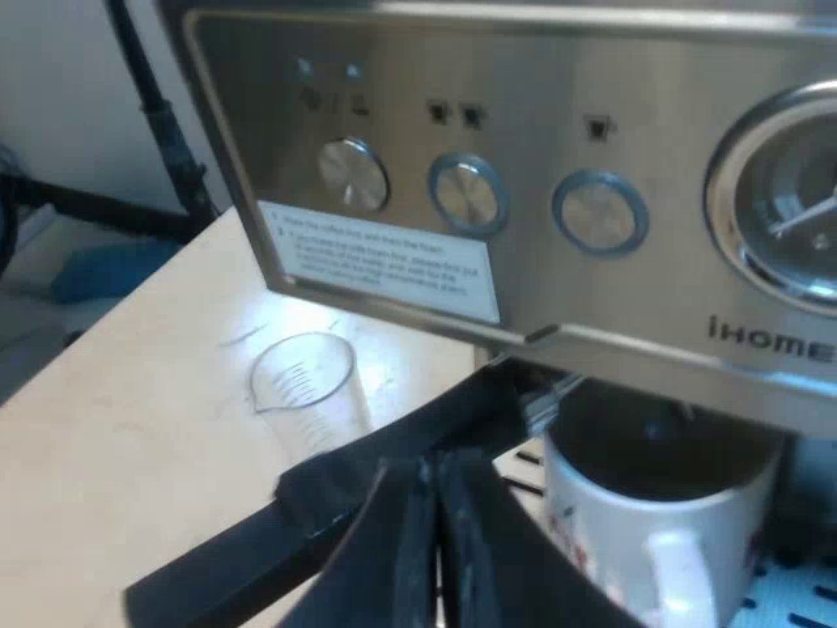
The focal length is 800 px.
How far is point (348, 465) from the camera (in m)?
0.221
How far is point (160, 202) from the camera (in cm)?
205.5
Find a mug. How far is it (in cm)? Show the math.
Location: (641, 523)
Edge pixels: (547, 482), (756, 540)
Size in the image = sqrt((756 - 547)^2 + (540 - 482)^2) = 217 px
Real size: about 7.3 cm
Distance = focal length * real size / size in the image = 800 * 7.3 / 217 = 26.9 cm
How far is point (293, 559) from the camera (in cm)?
20.9
